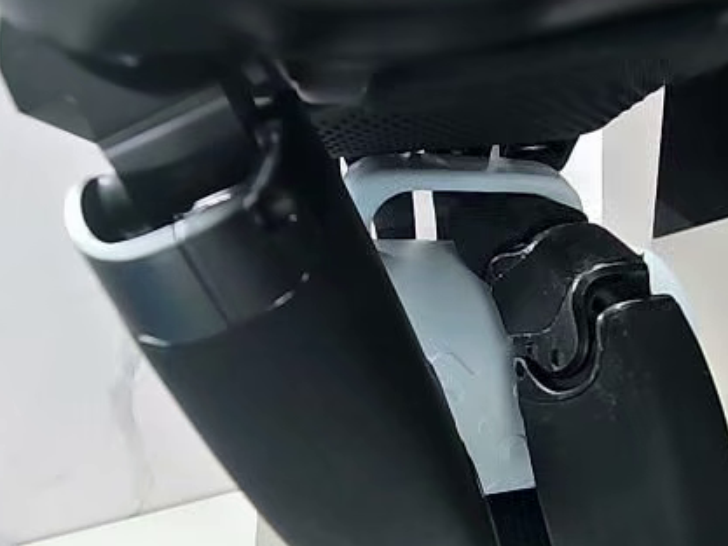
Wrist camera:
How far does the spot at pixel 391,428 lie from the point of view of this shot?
67 mm

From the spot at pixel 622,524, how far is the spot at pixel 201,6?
98 mm

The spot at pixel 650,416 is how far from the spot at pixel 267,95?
75 mm

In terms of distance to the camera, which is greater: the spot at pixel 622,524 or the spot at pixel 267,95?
the spot at pixel 622,524

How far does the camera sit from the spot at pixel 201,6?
48 mm

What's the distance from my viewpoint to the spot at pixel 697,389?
84 mm

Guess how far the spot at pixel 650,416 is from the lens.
82 mm

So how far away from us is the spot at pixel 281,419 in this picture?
63 mm

